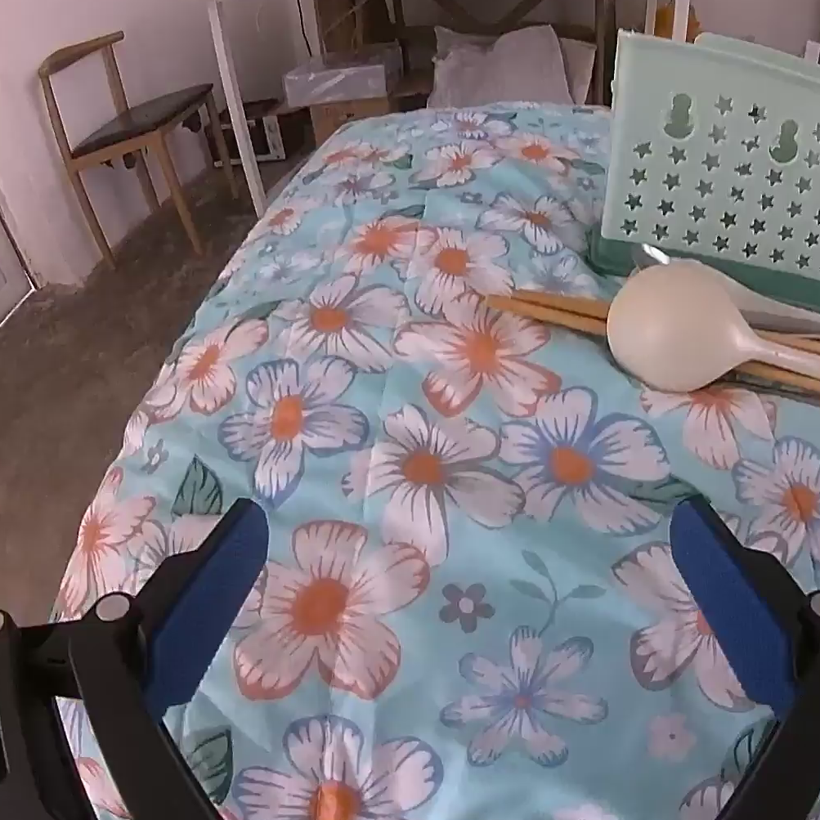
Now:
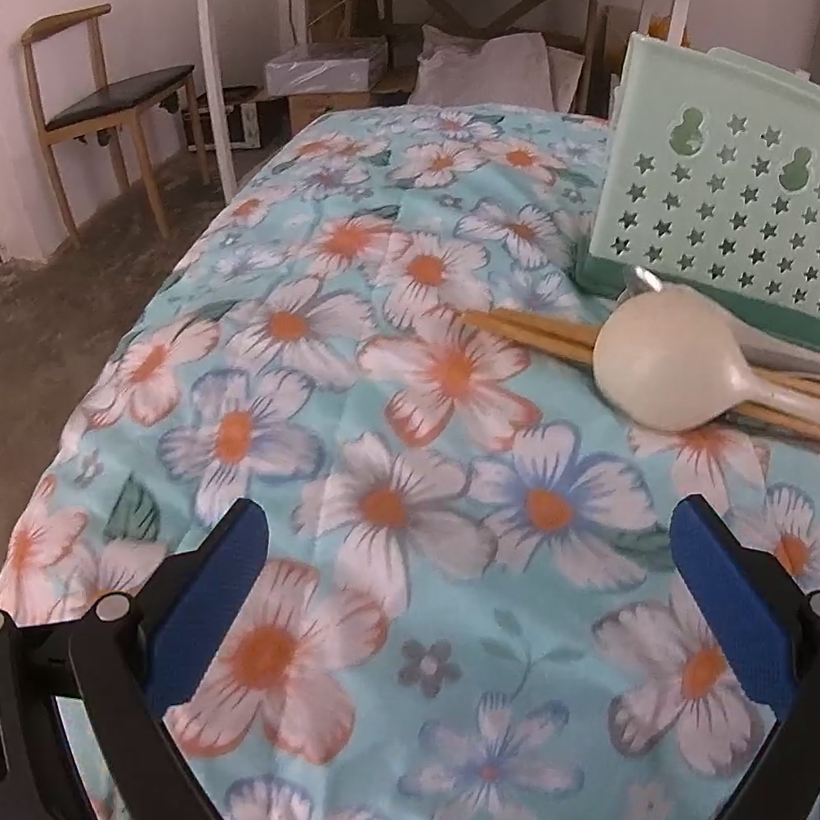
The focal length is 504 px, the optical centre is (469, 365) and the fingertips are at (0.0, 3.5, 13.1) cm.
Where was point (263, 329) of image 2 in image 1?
[307, 324]
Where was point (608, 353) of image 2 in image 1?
[619, 324]
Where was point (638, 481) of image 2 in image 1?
[652, 437]
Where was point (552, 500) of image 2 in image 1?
[573, 457]
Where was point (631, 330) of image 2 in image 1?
[639, 302]
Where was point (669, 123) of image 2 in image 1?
[661, 110]
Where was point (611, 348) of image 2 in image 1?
[621, 320]
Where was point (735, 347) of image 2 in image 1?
[736, 311]
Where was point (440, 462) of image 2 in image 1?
[472, 428]
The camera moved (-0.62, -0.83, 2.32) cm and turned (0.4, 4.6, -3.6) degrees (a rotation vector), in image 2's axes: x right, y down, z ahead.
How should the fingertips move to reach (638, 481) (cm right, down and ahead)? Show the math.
In image 1: (652, 437)
Lens distortion: small
Without the rotation = (652, 437) rotated by (-0.4, -4.6, 3.6) degrees = (603, 449)
Shift in x = 603 − 638 = -35 px
Pixels from centre = 603 − 469 = 134 px
Depth = (focal length × move right − pixels from centre × move ahead) / shift = (504 × (-0.62) − 134 × 2.32) / (-35) = (-312.48 − 310.88) / (-35) = -623.36 / (-35) = 17.8 cm
Right of the camera ≈ 6.4 cm
Down from the camera ≈ 4.3 cm
From the fingertips = (right, down, depth) − fingertips = (6.4, 4.3, 17.8) − (0.0, 3.5, 13.1) = (6.4, 0.8, 4.7) cm
Would closing now pinch that exact spot? no
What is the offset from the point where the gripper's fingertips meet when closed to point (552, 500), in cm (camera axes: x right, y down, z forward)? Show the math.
In image 1: (573, 457)
Lens distortion: small
Without the rotation = (573, 457) rotated by (-0.4, -4.6, 3.6) degrees = (526, 464)
Shift in y = 464 − 500 = -36 px
Pixels from centre = 464 − 365 = 99 px
Depth = (focal length × move down − pixels from centre × move ahead) / shift = (504 × (-0.83) − 99 × 2.32) / (-36) = (-418.32 − 229.68) / (-36) = -648 / (-36) = 18.0 cm
Right of the camera ≈ 3.1 cm
Down from the camera ≈ 5.0 cm
From the fingertips = (right, down, depth) − fingertips = (3.1, 5.0, 18.0) − (0.0, 3.5, 13.1) = (3.1, 1.5, 4.9) cm
Would closing now pinch that exact spot? no
